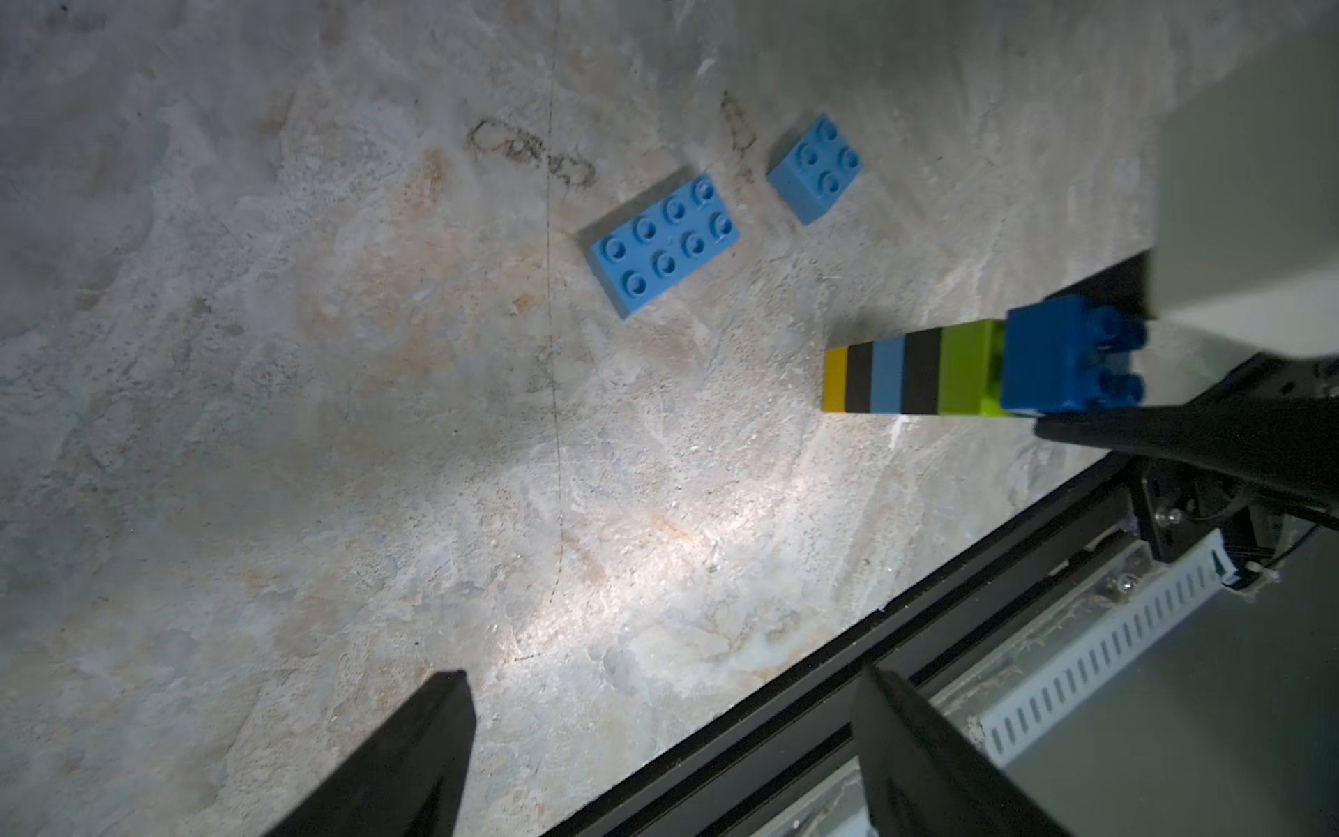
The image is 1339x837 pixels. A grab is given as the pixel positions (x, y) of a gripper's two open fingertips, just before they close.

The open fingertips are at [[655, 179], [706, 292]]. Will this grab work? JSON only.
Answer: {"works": true}

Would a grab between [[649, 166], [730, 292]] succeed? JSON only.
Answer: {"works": true}

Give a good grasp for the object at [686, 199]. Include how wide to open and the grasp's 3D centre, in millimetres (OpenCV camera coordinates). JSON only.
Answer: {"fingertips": [[629, 196], [693, 304]], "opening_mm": 54, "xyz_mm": [0, -77, 220]}

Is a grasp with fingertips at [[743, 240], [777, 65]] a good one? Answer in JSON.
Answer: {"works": false, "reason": "slips"}

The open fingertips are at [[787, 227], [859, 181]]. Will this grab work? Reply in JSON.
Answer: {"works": true}

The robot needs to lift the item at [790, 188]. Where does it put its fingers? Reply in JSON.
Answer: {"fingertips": [[775, 130], [842, 218]]}

